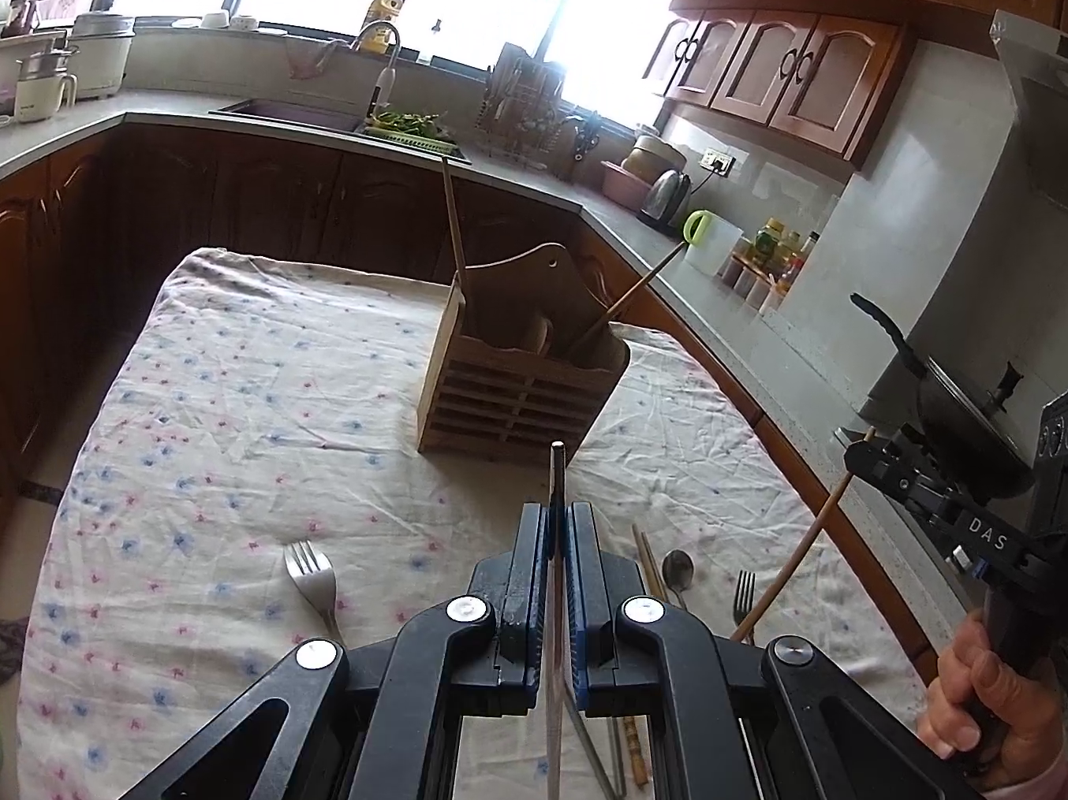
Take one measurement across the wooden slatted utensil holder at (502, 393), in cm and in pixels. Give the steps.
Actual size ≈ 19.2 cm
Edge pixels: (504, 459), (558, 244)
Size in the image = √((558 − 504)² + (459 − 244)²) = 222 px
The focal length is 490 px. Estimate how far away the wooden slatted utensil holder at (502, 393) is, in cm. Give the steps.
Depth = focal length × actual size ÷ size in the image = 490 × 19.2 ÷ 222 = 42.4 cm
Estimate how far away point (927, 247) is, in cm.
72.7
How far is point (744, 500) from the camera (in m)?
0.539
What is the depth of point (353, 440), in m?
0.380
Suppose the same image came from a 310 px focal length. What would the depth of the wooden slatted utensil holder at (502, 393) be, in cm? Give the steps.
Depth = focal length × actual size ÷ size in the image = 310 × 19.2 ÷ 222 = 26.8 cm
